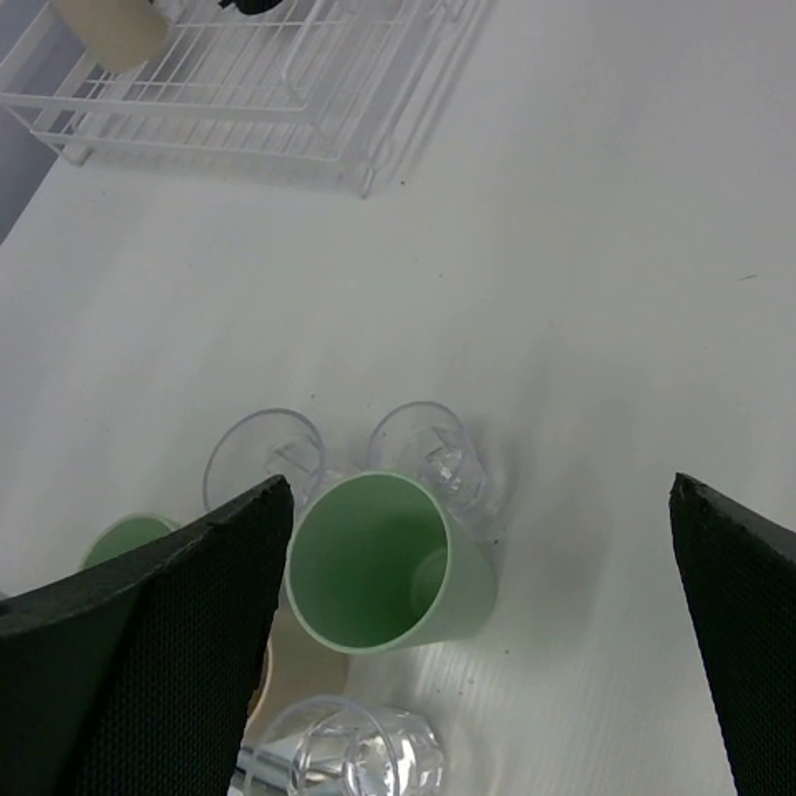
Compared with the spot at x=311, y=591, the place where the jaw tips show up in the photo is higher.
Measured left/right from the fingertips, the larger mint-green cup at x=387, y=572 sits 6 cm to the left.
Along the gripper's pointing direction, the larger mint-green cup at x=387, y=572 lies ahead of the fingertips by 10 cm.
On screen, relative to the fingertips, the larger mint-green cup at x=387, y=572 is lower.
